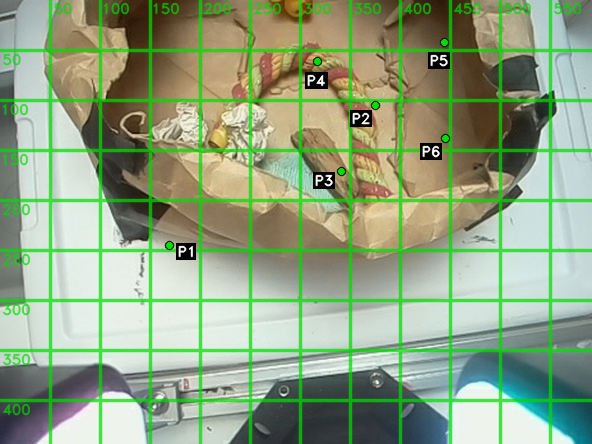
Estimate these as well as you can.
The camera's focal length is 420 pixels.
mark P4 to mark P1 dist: 165 millimetres
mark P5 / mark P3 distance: 119 millimetres
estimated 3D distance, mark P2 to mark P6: 53 millimetres
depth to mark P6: 291 millimetres
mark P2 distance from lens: 299 millimetres
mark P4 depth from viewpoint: 298 millimetres
